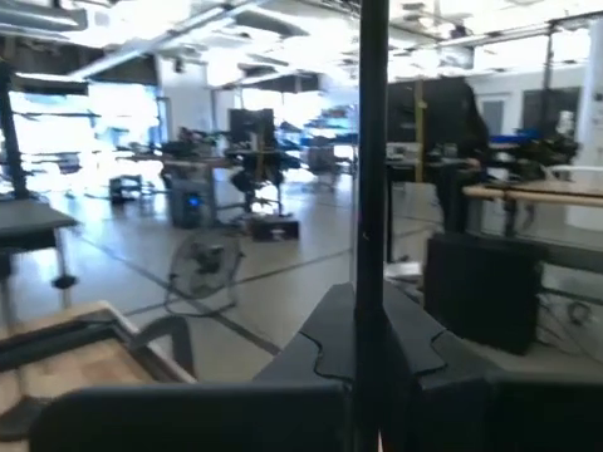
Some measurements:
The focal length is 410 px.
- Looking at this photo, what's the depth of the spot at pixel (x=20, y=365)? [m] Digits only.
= 0.60
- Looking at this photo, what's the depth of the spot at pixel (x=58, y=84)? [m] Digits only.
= 5.19
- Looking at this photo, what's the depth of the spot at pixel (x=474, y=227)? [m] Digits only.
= 2.53
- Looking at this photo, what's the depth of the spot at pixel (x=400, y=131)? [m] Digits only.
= 2.71
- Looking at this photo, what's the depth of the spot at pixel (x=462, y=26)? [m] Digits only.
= 4.72
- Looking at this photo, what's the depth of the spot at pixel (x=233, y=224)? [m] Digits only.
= 4.75
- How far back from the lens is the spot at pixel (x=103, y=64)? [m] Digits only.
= 5.22
